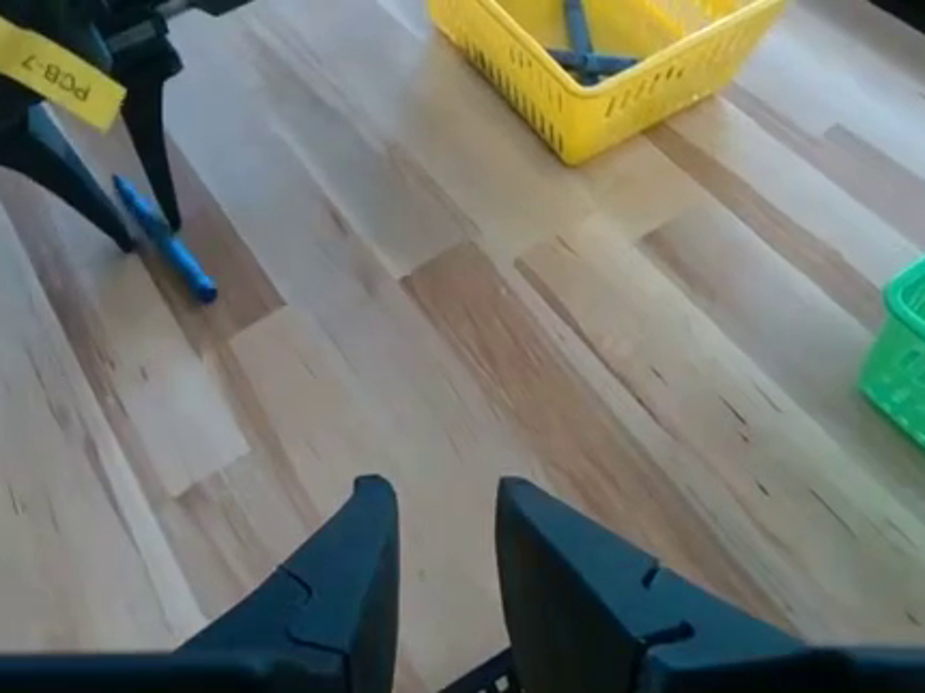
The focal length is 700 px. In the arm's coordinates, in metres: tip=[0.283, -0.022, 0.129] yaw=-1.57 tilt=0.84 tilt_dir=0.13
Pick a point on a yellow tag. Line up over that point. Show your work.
Yellow tag: at (29, 63)
Going straight down, the gripper lands at: (481, 632)
Offset right in the image ≈ -0.126 m
Offset up in the image ≈ 0.151 m
Image right, in the arm's axes = (cos(yaw), sin(yaw)) = (cos(-1.57), sin(-1.57)) = (0.001, -1.000)
Image up, in the arm's axes = (-sin(yaw), cos(yaw)) = (1.000, 0.001)
Move = offset right × image right + offset up × image up = -0.126 × (0.001, -1.000) + 0.151 × (1.000, 0.001) = (0.151, 0.126) m
Goal = tip + move = (0.283, -0.022) + (0.151, 0.126) = (0.434, 0.104) m
Length of the move = √(0.151² + 0.126²) = 0.197 m
Already lined up (within 0.02 m)? 0.197 ≥ 0.02, so no
